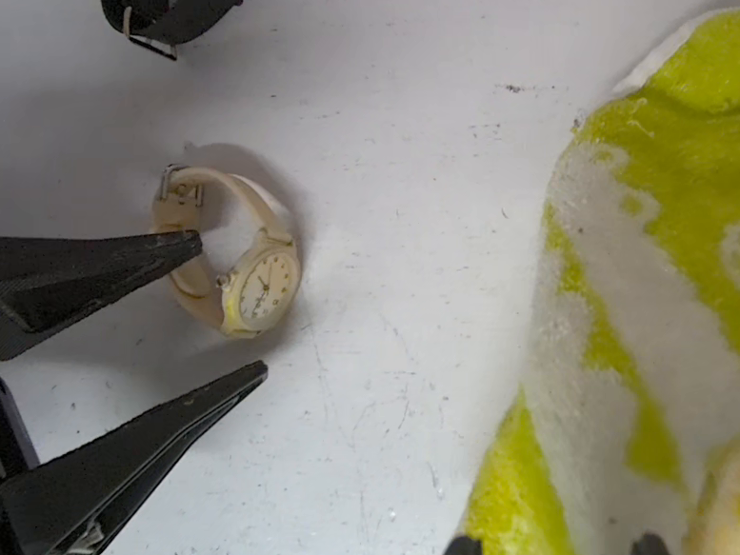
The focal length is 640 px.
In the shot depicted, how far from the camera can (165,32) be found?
0.967ft

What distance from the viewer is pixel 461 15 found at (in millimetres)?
251

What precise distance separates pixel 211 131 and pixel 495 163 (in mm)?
129

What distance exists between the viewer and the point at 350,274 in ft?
0.892

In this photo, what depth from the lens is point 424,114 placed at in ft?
0.846

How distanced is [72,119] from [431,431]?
0.703 ft

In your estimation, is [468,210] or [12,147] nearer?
[468,210]

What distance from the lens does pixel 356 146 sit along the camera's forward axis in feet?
0.890

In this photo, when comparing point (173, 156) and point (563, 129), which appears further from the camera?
point (173, 156)

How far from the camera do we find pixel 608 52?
22.3cm

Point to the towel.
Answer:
[734,193]

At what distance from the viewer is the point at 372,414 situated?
267 mm

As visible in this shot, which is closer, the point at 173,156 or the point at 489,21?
the point at 489,21

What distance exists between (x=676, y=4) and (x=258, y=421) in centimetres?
22.6

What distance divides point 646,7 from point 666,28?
11mm

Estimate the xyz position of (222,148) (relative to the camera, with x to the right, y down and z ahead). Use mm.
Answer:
(-59, -53, 301)

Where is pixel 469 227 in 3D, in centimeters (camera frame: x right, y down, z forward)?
(3.9, -1.8, 24.9)

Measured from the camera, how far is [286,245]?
27.3 centimetres
